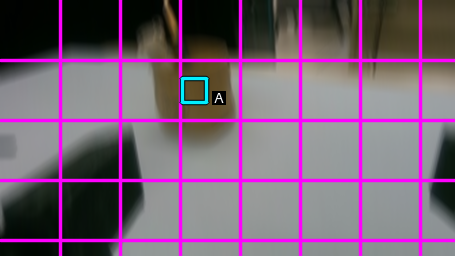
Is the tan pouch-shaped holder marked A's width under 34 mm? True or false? false
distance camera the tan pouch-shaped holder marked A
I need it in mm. The depth is 279 mm.
